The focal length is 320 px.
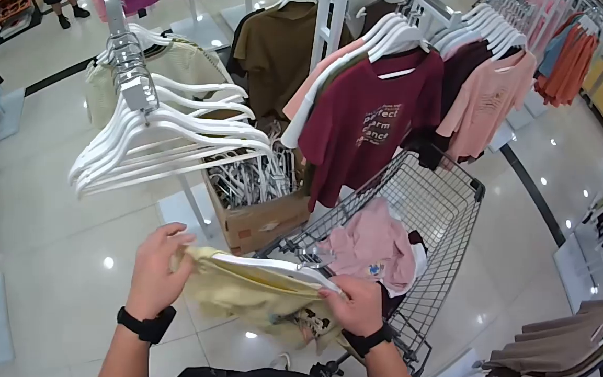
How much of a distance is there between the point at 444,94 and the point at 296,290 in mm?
703

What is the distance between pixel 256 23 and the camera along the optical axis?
3.121 feet

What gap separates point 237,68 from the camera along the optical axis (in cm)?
112.8

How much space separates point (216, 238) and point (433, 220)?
1.113 meters

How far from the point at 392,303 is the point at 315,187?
0.618 meters

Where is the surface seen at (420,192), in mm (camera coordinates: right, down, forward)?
(553, 27, 1415)

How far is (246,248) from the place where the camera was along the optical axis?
1.566 meters

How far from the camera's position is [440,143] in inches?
45.51

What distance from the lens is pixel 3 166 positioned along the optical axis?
1.711 m

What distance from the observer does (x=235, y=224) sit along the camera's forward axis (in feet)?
4.099

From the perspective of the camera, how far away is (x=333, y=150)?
861mm

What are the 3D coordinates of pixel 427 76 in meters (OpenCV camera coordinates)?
(0.356, -0.291, 0.792)

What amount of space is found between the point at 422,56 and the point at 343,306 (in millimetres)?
605

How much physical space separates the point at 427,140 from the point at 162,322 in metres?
1.082

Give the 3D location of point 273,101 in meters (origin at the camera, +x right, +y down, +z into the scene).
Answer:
(-0.118, -0.379, 1.363)

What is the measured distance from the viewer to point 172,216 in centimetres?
161.7

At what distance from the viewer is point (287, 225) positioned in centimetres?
152.6
